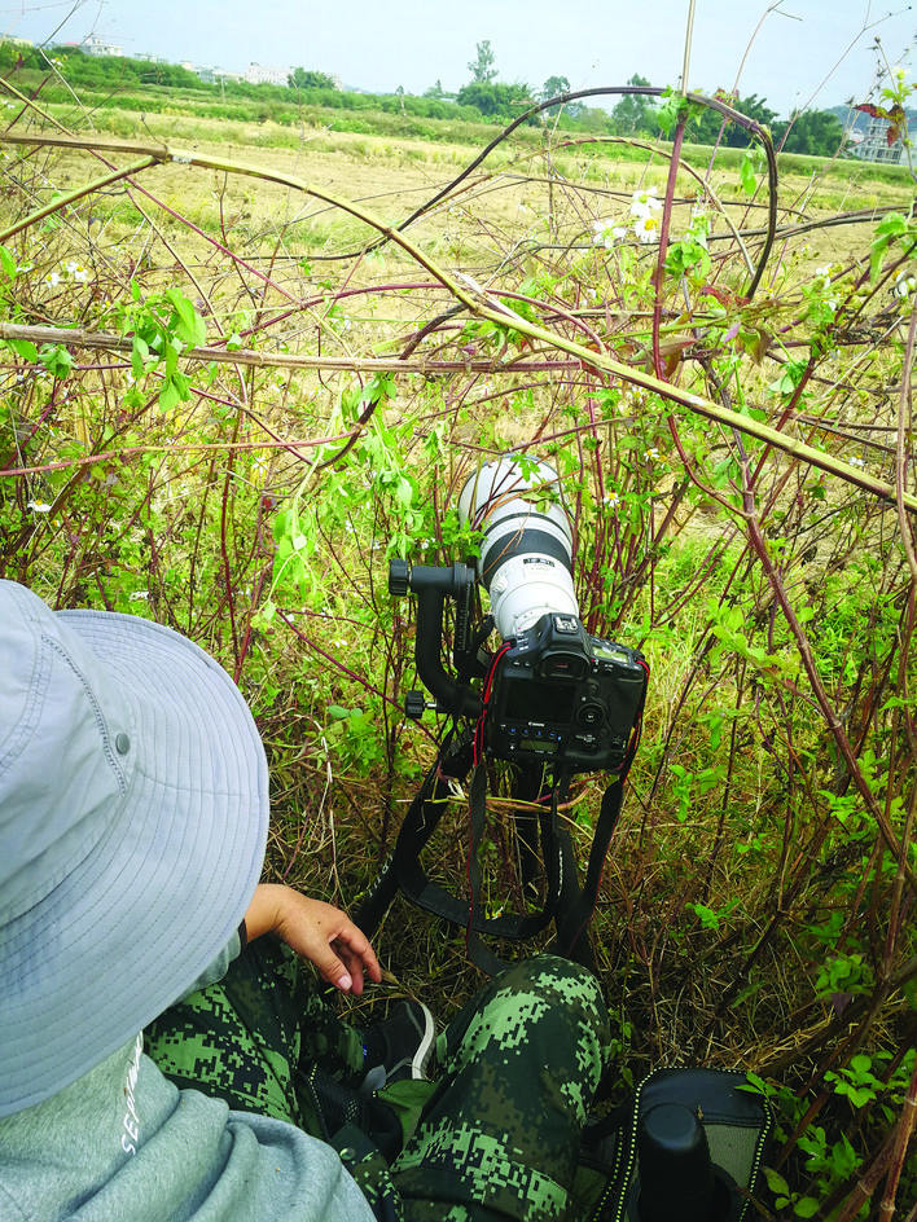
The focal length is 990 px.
Does the black camera body surpass 60 mm in width? Return a boolean.
Answer: True
As seen in the photo, which lies farther from the camera: the black camera body or the sneaker?
Answer: sneaker
Can you estimate how wide the canon dslr camera actually is in millimetres? Digits only.
Answer: 163
